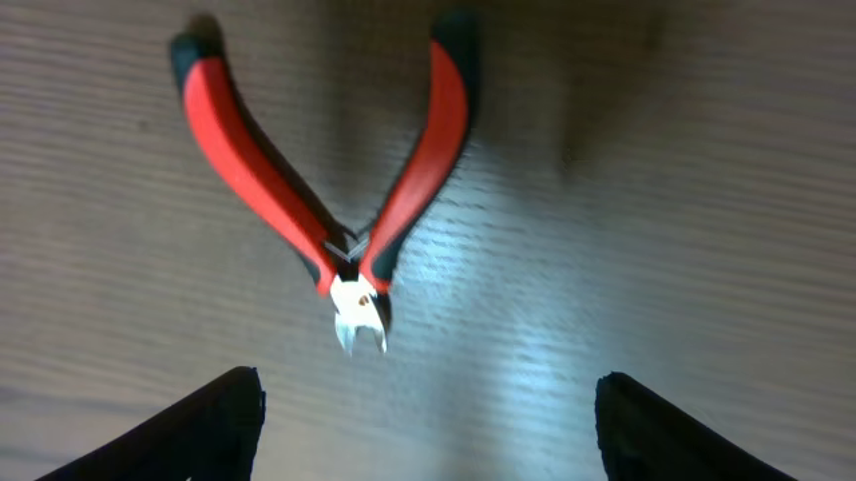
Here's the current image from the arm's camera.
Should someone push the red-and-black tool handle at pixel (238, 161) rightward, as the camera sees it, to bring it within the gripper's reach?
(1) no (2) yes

2

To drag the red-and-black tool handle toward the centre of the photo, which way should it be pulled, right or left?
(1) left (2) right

2

